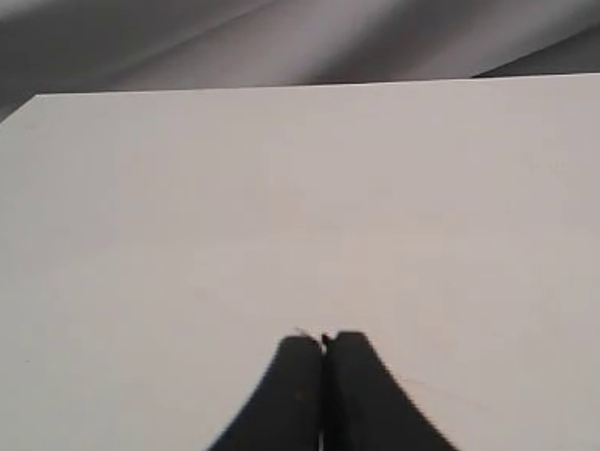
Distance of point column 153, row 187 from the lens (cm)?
55.2
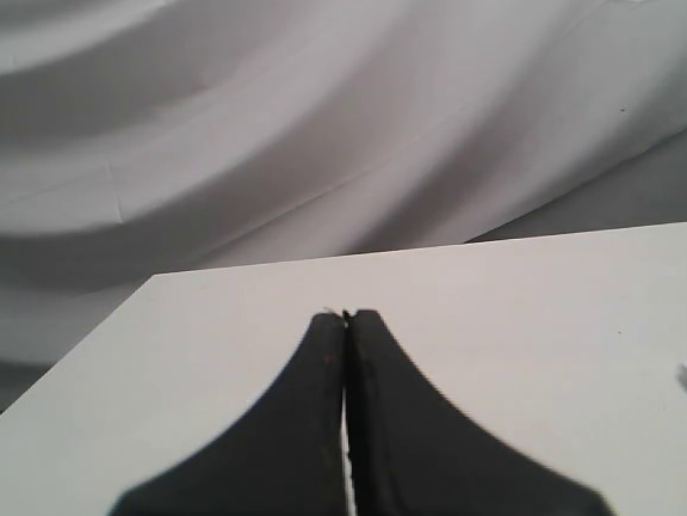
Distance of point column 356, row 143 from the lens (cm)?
76.2
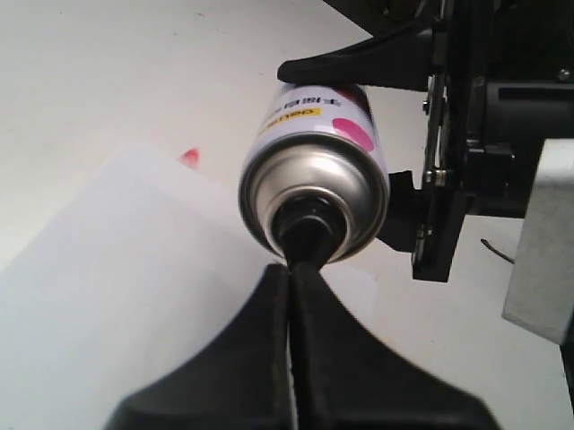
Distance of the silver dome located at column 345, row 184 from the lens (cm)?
15.9
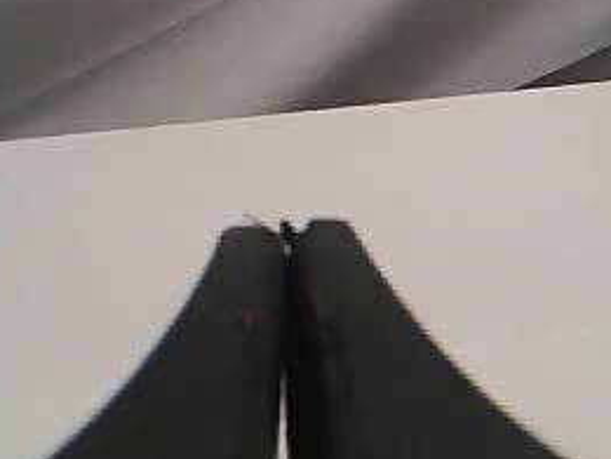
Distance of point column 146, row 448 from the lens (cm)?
7.7
